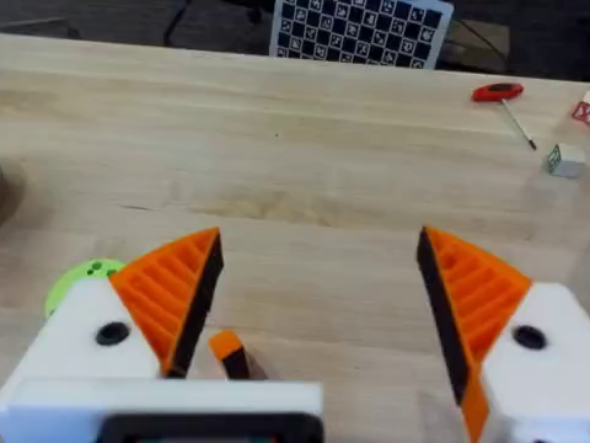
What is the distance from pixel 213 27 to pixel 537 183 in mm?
2124

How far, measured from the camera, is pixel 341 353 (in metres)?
0.437

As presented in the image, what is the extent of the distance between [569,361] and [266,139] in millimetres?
507

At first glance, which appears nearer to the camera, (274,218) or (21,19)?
(274,218)

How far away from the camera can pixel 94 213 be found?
536 mm

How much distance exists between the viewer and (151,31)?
2357mm

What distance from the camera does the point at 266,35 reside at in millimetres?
2272

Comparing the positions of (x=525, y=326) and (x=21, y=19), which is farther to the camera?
(x=21, y=19)

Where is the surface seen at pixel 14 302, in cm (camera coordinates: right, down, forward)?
(-28.7, 8.2, 47.0)

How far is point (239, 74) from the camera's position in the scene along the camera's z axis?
2.257ft

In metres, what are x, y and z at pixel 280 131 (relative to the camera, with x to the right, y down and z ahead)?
(-0.019, -0.124, 0.617)

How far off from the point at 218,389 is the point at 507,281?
0.380 feet

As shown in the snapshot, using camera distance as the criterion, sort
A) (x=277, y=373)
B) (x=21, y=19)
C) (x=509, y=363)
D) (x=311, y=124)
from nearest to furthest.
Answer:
(x=509, y=363), (x=277, y=373), (x=311, y=124), (x=21, y=19)

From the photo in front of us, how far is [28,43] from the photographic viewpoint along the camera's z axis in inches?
28.96

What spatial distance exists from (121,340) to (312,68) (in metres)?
0.628

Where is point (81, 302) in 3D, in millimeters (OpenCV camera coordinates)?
(-74, 28, 158)

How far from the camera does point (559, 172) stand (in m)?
0.566

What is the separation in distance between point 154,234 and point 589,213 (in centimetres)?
51.9

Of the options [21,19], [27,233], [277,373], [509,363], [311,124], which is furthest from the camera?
[21,19]

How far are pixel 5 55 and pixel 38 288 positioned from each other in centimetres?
44.6

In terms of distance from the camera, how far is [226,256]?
0.500 m

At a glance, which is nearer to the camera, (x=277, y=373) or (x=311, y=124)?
(x=277, y=373)

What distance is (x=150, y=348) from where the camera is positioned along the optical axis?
0.139 metres
